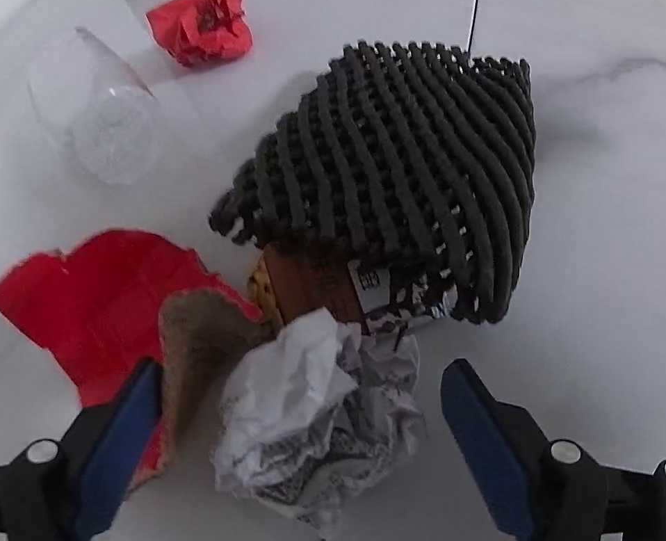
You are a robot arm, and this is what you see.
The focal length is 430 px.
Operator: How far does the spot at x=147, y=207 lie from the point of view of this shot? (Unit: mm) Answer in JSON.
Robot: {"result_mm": 193}
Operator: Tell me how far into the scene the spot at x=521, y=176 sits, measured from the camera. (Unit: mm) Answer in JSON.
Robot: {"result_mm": 124}
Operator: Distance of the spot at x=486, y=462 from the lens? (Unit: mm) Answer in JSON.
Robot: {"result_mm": 83}
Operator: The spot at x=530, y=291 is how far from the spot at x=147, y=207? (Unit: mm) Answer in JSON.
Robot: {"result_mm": 172}
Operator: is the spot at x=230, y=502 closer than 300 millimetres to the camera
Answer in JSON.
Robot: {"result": true}
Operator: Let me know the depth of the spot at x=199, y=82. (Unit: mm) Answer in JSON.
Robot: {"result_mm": 229}
